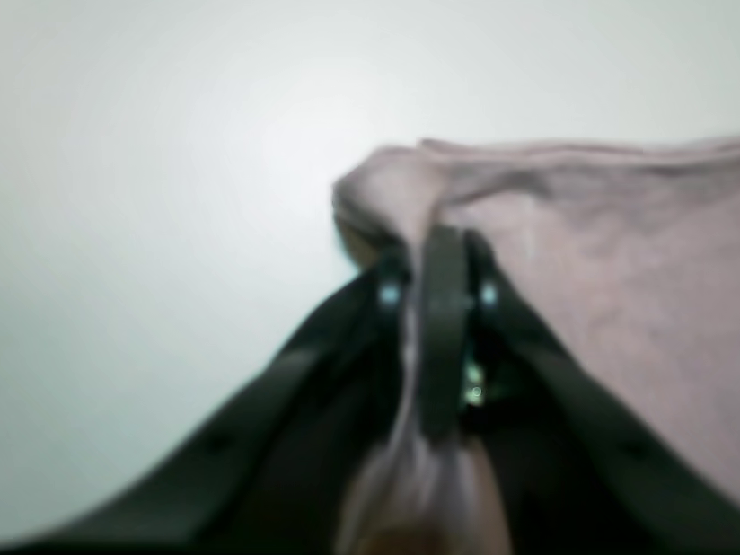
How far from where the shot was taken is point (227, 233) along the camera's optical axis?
0.11 m

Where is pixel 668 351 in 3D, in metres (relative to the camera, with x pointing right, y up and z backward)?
(0.075, -0.019, -0.115)

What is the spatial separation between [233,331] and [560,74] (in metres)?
0.10

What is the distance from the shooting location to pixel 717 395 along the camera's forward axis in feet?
0.37

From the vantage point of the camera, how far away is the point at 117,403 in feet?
0.34

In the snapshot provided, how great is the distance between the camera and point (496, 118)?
0.12m

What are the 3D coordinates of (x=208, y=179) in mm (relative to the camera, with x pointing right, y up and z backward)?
(-34, 21, -111)

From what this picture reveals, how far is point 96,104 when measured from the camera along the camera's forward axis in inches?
4.44

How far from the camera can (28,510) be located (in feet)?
0.34

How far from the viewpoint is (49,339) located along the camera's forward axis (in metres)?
0.11

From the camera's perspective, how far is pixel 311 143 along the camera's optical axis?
113 millimetres

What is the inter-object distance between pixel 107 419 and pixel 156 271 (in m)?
0.03

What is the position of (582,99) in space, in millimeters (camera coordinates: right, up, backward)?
(52, 44, -116)

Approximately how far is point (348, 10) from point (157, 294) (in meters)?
0.08

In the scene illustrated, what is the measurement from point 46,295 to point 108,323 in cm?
1.4

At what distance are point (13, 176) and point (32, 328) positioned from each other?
0.03 metres

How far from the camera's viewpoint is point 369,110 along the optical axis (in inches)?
4.49

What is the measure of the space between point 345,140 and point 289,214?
21mm
